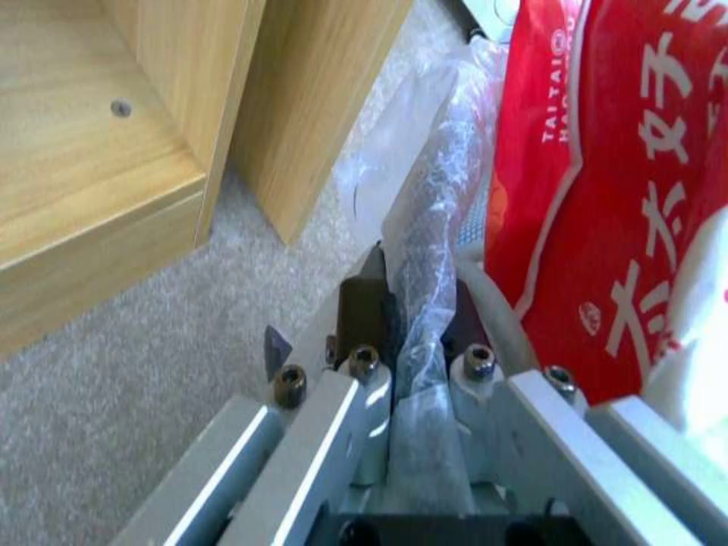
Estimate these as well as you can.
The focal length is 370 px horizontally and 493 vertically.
Prompt: Which lies at a shorter distance from the camera: pixel <191, 252> or the red wrapper located at <607, 189>?
Response: the red wrapper located at <607, 189>

Prompt: If I drew a straight line from pixel <180, 125> to the red wrapper located at <607, 189>, how long would it be?
Response: 35.8 centimeters

Prompt: For this image, determine the depth of pixel <593, 183>.
Response: 15.5 centimeters

Prompt: Camera-to-pixel <180, 125> range?
Response: 36.0 centimeters

